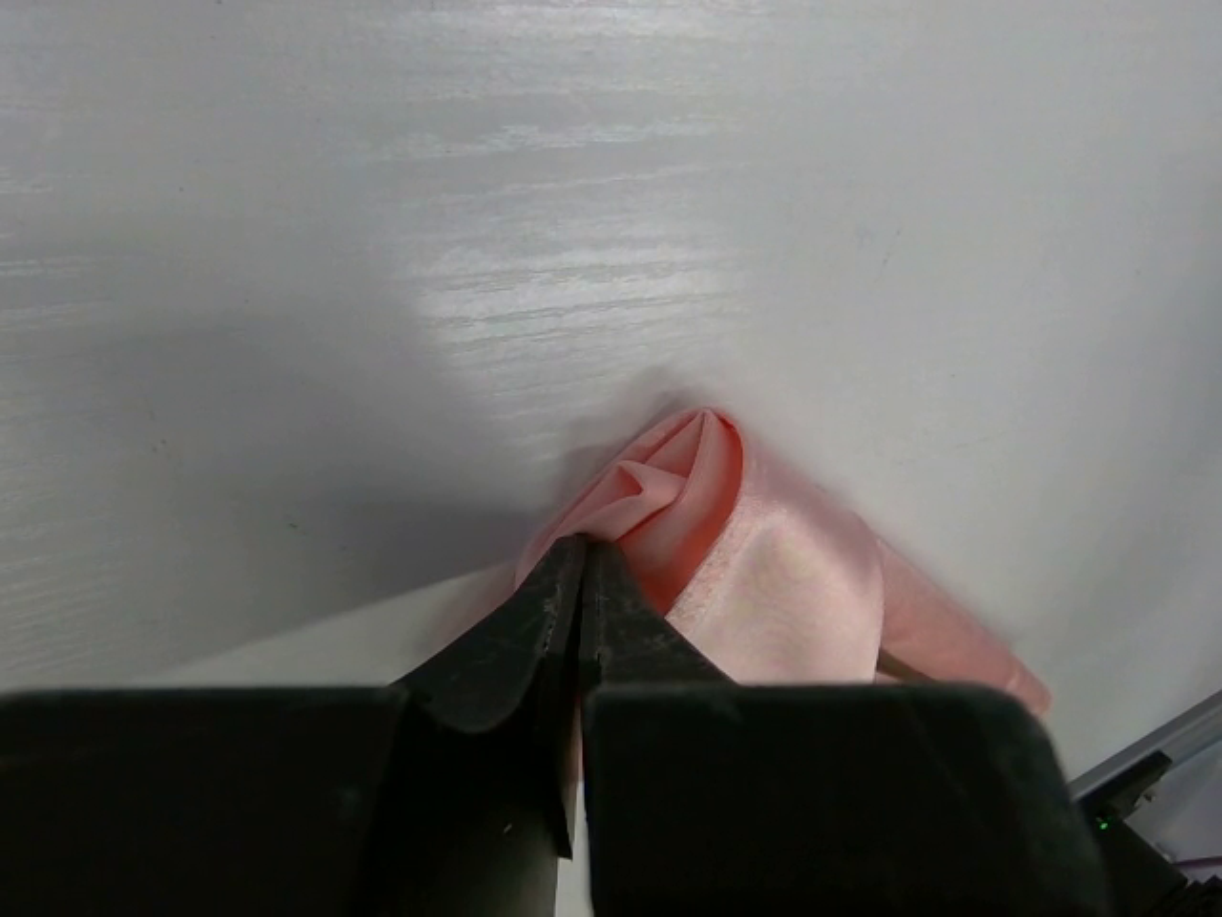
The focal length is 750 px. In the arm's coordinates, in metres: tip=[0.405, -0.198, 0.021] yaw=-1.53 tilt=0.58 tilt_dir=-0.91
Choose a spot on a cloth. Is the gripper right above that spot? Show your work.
Cloth: at (783, 587)
Where the gripper would land: (576, 537)
Gap right in the picture ≈ 0.038 m
Gap up in the picture ≈ -0.013 m
Picture right, in the arm's axes = (cos(yaw), sin(yaw)) = (cos(-1.53), sin(-1.53)) = (0.041, -0.999)
Picture up, in the arm's axes = (-sin(yaw), cos(yaw)) = (0.999, 0.041)
Move = gap right · picture right + gap up · picture up = 0.038 · (0.041, -0.999) + (-0.013) · (0.999, 0.041) = (-0.011, -0.038) m
Target = tip + move = (0.405, -0.198) + (-0.011, -0.038) = (0.394, -0.236) m
Distance to move = √((-0.011)² + (-0.038)²) = 0.040 m
Lined up (within 0.02 m)? 0.040 ≥ 0.02, so no
